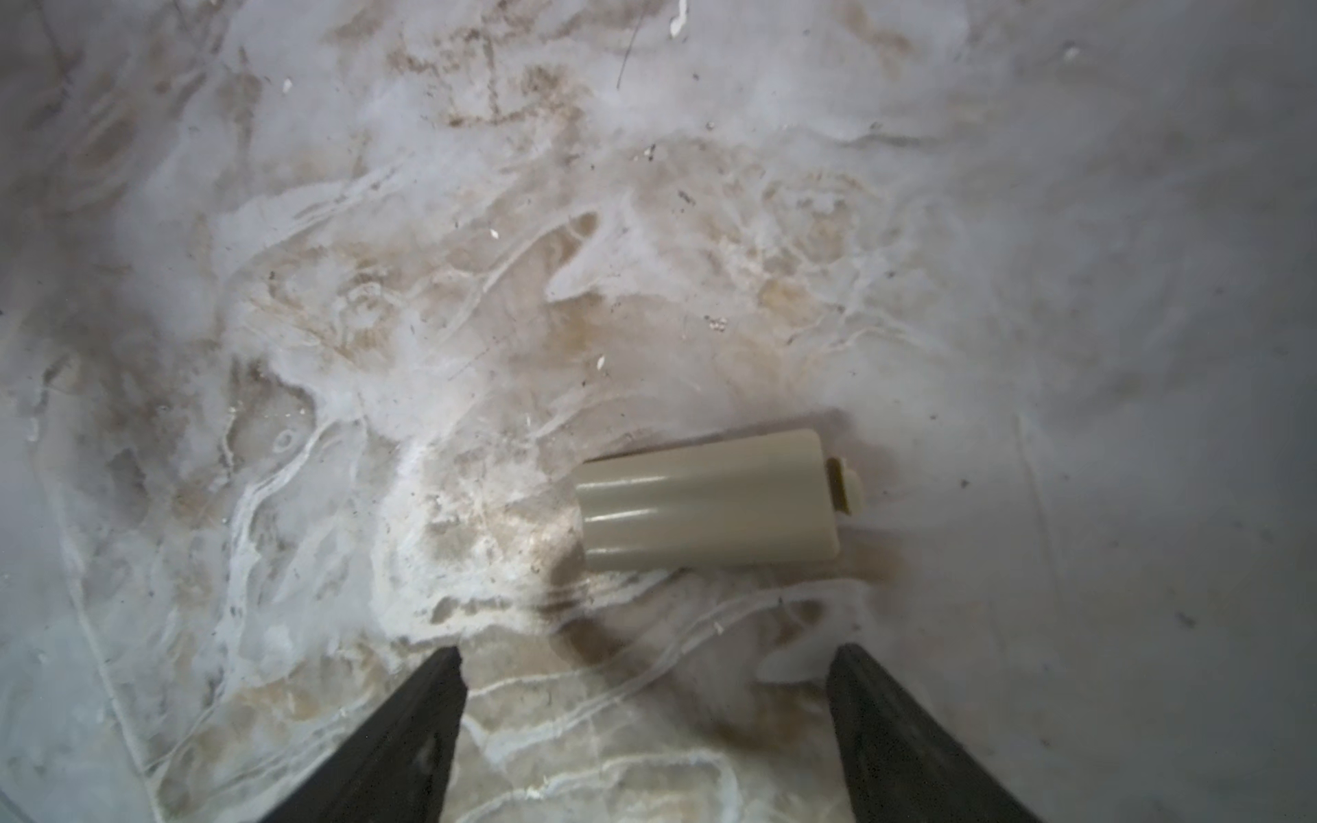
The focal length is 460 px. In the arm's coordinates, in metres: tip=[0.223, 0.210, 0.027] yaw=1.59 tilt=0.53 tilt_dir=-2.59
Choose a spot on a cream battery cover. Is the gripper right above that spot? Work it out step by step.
Cream battery cover: at (712, 499)
Spot straight below the gripper: (658, 639)
Gap right in the picture ≈ 0.013 m
Gap up in the picture ≈ 0.032 m
Picture right, in the arm's axes = (cos(yaw), sin(yaw)) = (cos(1.59), sin(1.59)) = (-0.019, 1.000)
Picture up, in the arm's axes = (-sin(yaw), cos(yaw)) = (-1.000, -0.019)
Move = gap right × picture right + gap up × picture up = 0.013 × (-0.019, 1.000) + 0.032 × (-1.000, -0.019) = (-0.032, 0.012) m
Goal = tip + move = (0.223, 0.210) + (-0.032, 0.012) = (0.191, 0.222) m
Distance to move = √((-0.032)² + 0.012²) = 0.034 m
Lined up (within 0.02 m)? 0.034 ≥ 0.02, so no
